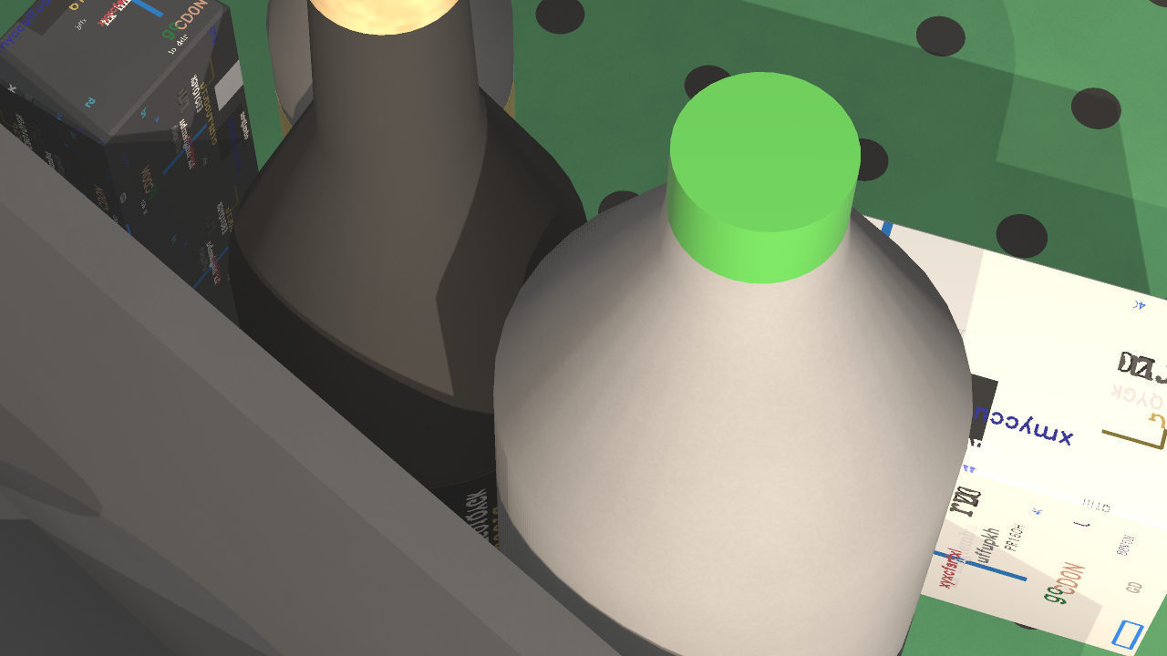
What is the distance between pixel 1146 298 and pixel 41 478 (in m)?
0.29

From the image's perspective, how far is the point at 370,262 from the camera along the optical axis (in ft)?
1.65

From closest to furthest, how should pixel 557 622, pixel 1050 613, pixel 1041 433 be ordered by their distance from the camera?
pixel 557 622 → pixel 1041 433 → pixel 1050 613

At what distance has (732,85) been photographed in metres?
0.41

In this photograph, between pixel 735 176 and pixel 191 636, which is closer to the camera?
pixel 735 176

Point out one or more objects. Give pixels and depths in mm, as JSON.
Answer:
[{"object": "bottle", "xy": [733, 399], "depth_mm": 430}]

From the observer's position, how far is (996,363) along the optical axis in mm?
653

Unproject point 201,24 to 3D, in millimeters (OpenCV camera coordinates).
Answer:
(-82, -65, 557)

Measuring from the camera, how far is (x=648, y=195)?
17.73 inches

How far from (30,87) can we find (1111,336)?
0.28m

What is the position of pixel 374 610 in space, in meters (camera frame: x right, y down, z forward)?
(-0.042, 0.056, 0.514)

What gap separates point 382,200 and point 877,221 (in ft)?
0.70

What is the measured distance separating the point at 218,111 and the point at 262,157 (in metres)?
0.19

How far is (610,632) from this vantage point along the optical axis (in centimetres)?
48.0

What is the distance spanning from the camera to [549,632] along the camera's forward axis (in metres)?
0.46

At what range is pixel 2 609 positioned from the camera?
69.9 centimetres

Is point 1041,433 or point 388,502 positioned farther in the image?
point 1041,433

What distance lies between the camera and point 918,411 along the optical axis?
1.484ft
